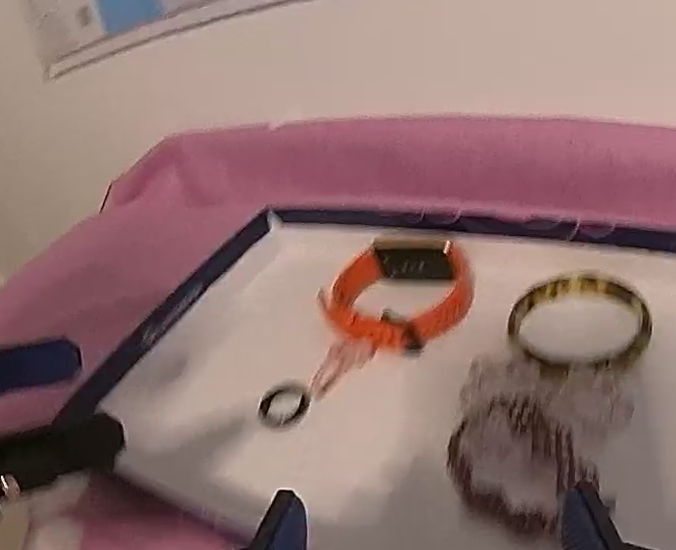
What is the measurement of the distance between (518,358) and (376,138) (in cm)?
22.1

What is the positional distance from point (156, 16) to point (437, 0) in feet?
0.913

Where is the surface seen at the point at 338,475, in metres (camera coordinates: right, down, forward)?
(-0.001, 0.076, 0.221)

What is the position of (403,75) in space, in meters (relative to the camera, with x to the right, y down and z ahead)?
(0.040, -0.135, 0.388)

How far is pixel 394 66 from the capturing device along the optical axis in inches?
15.28

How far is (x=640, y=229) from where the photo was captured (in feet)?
0.795

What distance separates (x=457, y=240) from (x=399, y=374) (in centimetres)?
8.2

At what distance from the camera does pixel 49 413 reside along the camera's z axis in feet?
1.044

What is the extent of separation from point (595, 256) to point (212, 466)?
0.195 metres

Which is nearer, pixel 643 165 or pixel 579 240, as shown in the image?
pixel 579 240

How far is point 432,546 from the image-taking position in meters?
0.183

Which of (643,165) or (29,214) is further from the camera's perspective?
(29,214)

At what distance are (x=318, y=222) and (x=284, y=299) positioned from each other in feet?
0.175

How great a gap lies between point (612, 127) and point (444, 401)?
0.634 ft

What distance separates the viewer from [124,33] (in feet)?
1.739

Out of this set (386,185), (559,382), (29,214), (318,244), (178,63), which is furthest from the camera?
(29,214)

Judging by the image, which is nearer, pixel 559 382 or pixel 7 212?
pixel 559 382

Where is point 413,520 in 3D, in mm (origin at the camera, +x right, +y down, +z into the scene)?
(25, 84, 194)

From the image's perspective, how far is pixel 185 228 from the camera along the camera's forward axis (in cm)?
46.9

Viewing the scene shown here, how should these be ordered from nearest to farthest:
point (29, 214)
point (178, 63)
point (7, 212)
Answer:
point (178, 63), point (29, 214), point (7, 212)

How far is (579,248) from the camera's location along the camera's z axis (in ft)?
0.863

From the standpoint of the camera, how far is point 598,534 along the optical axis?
88mm

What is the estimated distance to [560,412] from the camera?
0.196 metres
